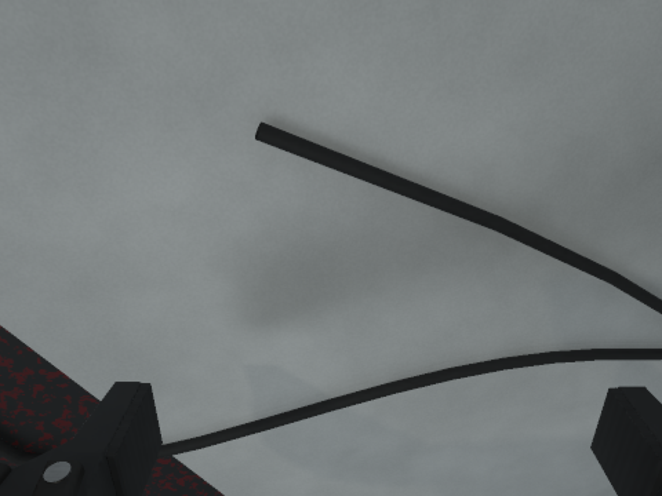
1. How much distance separates the camera from point (592, 376) in centimeters?
19.5 centimeters
2. For this image, is point (164, 352) less than 8.4 centimeters away from the camera?
No
3. Depth reading at point (174, 237) in centimeters?
13.0 centimeters
4. What's farther from the viewpoint: point (291, 138) or point (309, 262)?
Point (309, 262)
5. Out of point (459, 182) and point (578, 379), which one is the farther away?
Point (578, 379)
6. Please determine how far apart point (459, 182) and point (164, 352) are. Answer in centimeters.
9.9 centimeters
7. Give the 3D distance separating point (291, 138) and point (174, 237). Answer in centimeters.
4.1 centimeters
